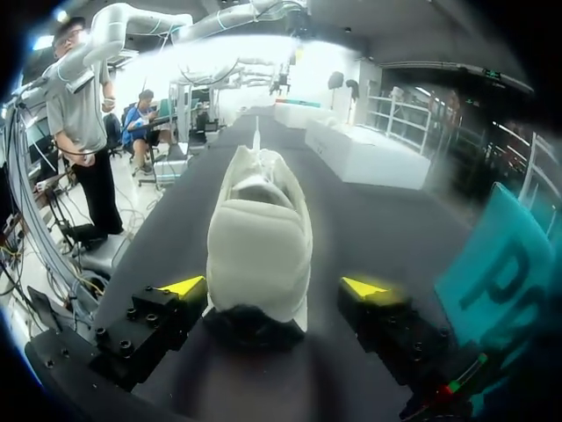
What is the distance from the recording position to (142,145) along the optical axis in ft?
6.813

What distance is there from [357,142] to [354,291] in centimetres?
35.0

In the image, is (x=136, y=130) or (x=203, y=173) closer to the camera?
(x=203, y=173)

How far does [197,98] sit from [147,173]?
1827mm

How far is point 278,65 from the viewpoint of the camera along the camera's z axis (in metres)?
1.269

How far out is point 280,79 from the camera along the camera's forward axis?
1372 mm

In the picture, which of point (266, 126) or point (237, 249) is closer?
point (237, 249)

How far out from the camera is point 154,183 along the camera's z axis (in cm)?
188.6

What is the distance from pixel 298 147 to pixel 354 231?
45.5cm

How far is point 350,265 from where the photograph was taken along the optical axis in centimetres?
20.4

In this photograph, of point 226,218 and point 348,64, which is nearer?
point 226,218

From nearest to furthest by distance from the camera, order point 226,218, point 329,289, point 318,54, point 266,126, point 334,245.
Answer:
point 226,218, point 329,289, point 334,245, point 266,126, point 318,54

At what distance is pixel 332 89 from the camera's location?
3.594m

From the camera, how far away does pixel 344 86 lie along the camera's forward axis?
3.558 meters

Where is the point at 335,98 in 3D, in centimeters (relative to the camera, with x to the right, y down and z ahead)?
(146.7, -276.4, 371.5)

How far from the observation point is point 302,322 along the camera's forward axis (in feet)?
0.471

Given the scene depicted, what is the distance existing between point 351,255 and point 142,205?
198.8 centimetres

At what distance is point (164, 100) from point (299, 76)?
10.194 ft

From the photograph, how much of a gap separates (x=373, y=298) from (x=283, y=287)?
0.148 feet

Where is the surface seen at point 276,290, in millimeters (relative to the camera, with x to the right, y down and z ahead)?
(0, 40, 89)

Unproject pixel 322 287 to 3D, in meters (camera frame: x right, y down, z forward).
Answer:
(0.049, 0.078, 0.179)

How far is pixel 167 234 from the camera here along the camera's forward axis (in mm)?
223

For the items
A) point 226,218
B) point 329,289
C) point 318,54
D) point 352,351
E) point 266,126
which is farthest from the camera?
point 318,54
